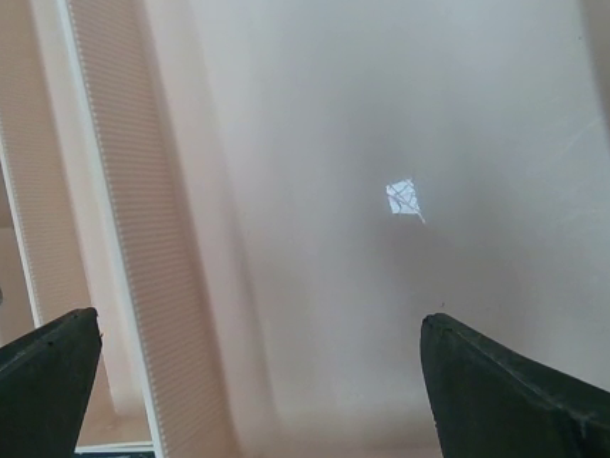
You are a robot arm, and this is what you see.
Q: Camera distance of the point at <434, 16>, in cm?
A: Around 17.8cm.
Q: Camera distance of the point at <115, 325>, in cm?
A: Around 31.8cm.
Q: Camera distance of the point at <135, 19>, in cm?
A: Around 21.7cm.
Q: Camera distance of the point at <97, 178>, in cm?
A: Around 18.4cm.
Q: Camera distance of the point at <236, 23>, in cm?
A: Around 20.2cm.
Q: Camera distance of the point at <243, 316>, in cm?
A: Around 21.0cm.
